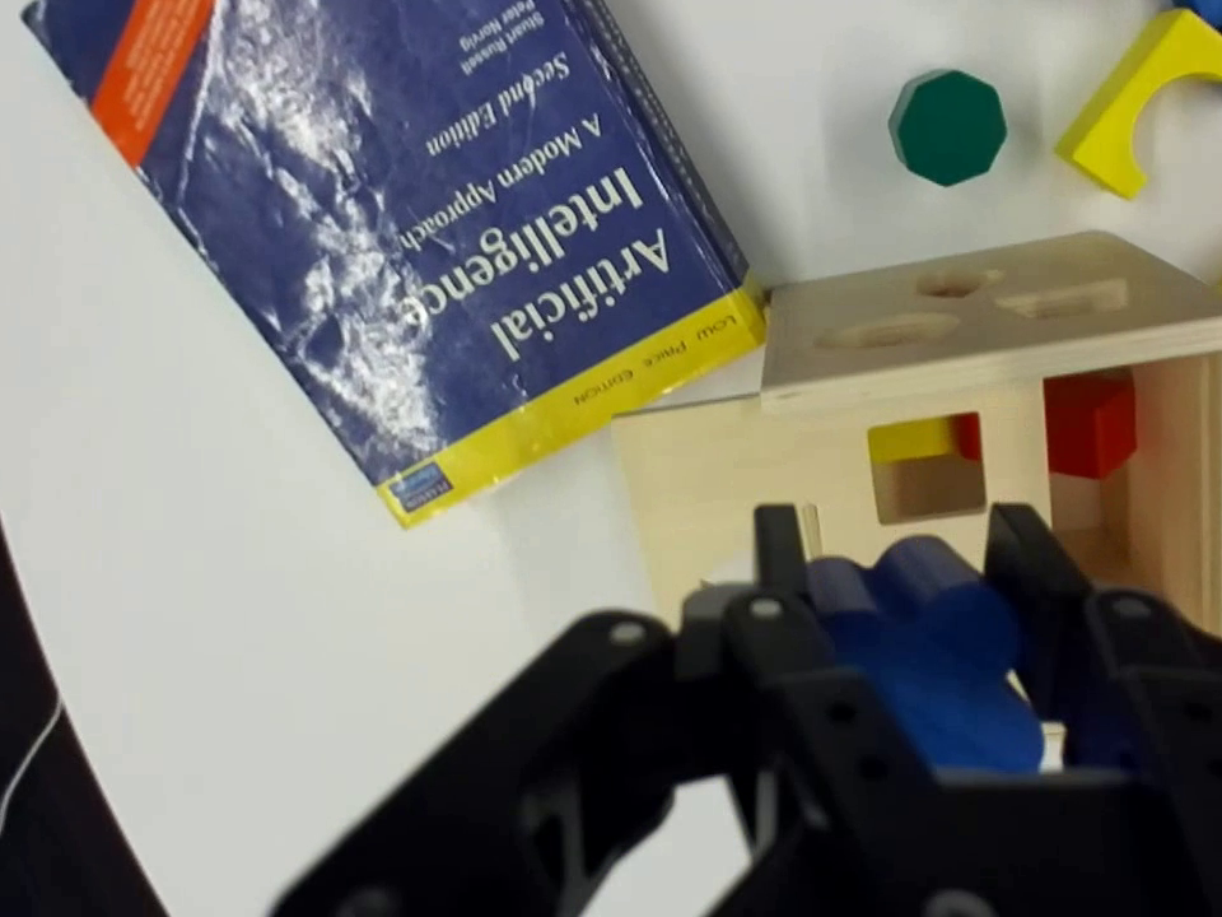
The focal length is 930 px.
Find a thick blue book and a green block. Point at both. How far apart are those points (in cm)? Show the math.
Thick blue book: pixel (407, 242), depth ≈ 36.7 cm
Green block: pixel (947, 126), depth ≈ 34.2 cm
Difference in the image plane ≈ 20.9 cm
Depth difference = 36.7 - 34.2 = 2.5 cm
Straight-line distance = sqrt(difference in the image plane^2 + depth difference^2) = sqrt(20.9^2 + 2.5^2) = 21.0 cm
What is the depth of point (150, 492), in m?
0.475
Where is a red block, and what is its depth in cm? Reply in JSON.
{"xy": [1083, 427], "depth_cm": 34.6}
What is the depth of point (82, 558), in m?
0.494
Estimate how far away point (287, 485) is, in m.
0.468
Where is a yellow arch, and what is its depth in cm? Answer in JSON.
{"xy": [1108, 116], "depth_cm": 34.5}
